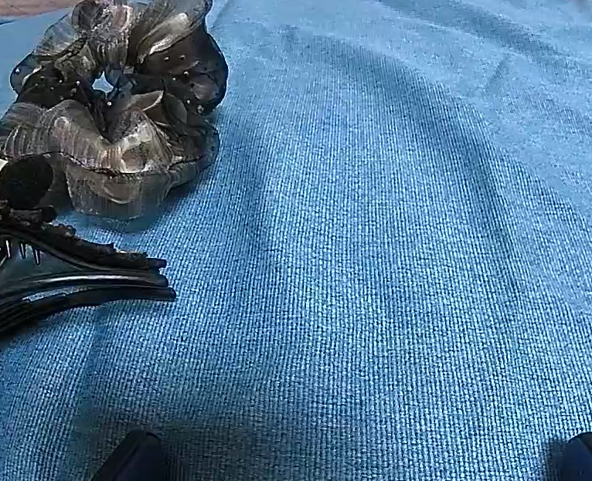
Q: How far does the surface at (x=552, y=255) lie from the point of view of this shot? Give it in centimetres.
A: 14.3 cm
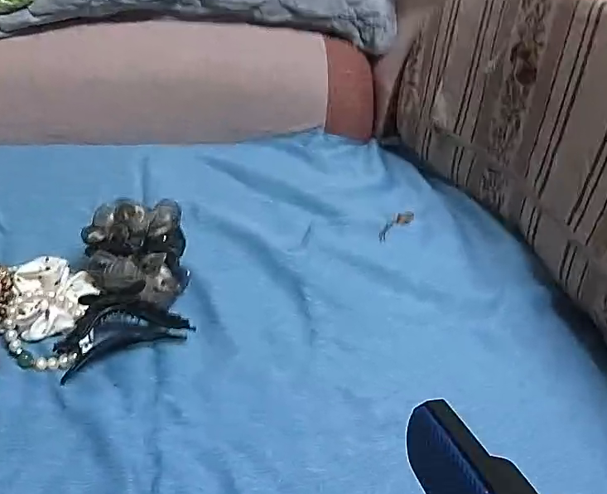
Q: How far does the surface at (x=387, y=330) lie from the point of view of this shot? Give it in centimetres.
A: 44.2 cm
